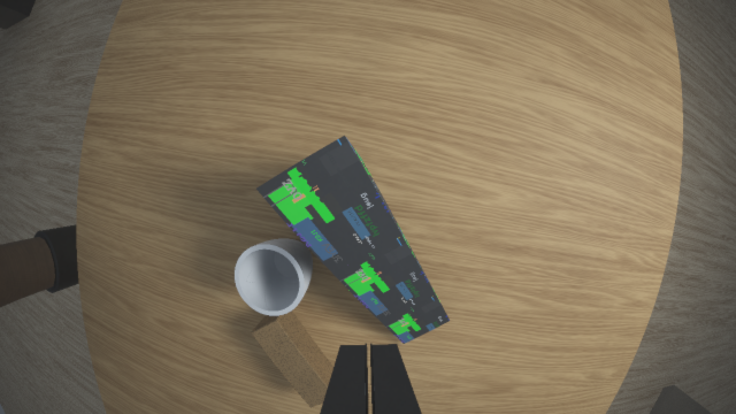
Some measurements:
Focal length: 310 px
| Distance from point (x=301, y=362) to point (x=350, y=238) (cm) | 13.5 |
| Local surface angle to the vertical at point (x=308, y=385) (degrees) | 90 |
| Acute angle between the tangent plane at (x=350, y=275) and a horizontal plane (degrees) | 36 |
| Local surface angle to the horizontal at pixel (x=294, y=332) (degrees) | 89 |
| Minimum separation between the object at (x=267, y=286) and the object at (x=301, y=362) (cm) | 1.9 |
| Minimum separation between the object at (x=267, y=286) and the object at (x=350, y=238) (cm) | 2.1 |
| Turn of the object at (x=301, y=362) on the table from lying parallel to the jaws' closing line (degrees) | 60 |
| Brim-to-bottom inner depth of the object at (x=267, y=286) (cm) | 5.7 |
